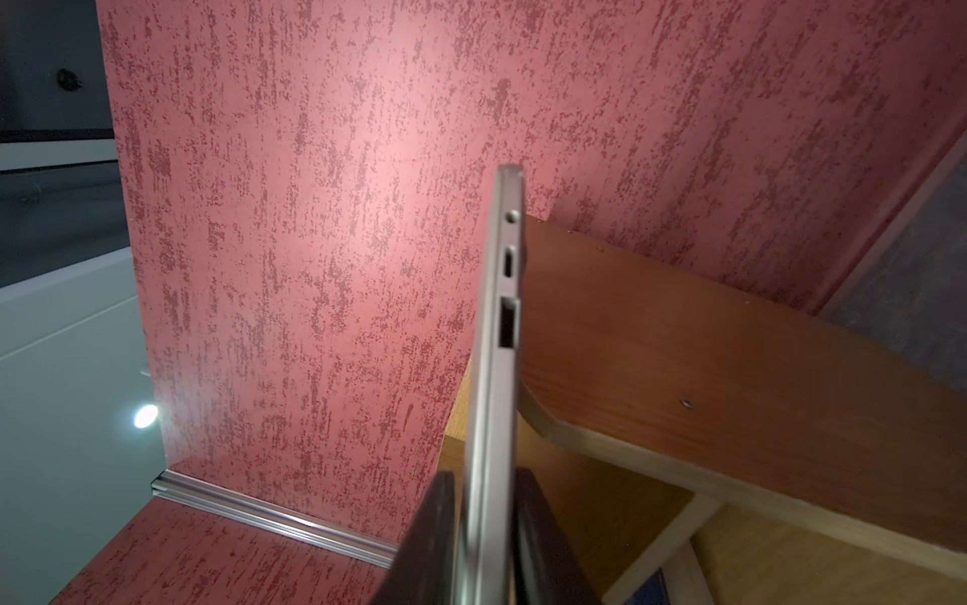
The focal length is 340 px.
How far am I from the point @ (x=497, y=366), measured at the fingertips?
3.7 centimeters
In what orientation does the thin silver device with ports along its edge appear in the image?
It appears upright, with its narrow edge facing the camera.
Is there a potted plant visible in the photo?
No, there is not.
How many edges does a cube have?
A cube has twelve edges.
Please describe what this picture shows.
A thin silver device with ports along its edge appears above dark gripper fingers, with a brown wooden surface, a mottled pinkish-red wall and a pale glossy surface behind it.
